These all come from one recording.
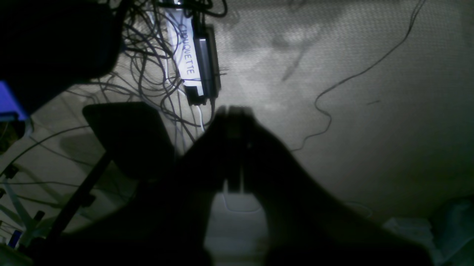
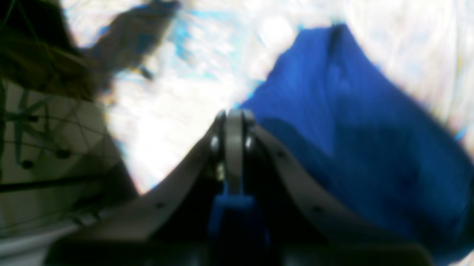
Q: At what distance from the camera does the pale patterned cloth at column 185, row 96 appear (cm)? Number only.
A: 20.7
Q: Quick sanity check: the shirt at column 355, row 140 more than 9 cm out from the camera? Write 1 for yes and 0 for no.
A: 1
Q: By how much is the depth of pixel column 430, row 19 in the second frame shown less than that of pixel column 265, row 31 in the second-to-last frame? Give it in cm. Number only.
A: 30.4
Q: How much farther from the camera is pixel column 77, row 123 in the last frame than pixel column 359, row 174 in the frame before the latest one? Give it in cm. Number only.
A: 50.5
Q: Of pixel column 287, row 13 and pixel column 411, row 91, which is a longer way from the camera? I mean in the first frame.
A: pixel column 411, row 91
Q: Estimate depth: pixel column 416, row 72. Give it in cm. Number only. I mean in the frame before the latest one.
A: 49.6
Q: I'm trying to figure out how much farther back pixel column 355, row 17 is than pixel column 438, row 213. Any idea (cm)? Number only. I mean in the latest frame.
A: 3.1
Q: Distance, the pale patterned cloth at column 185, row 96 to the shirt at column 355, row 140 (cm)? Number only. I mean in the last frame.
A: 15.9
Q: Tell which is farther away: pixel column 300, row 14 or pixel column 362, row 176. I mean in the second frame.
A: pixel column 300, row 14
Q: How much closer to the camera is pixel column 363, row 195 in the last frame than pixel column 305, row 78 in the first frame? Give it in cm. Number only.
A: 36.7
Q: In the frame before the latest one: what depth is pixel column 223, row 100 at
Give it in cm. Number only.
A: 55.5
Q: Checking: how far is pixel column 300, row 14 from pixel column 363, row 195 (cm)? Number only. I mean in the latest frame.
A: 16.1
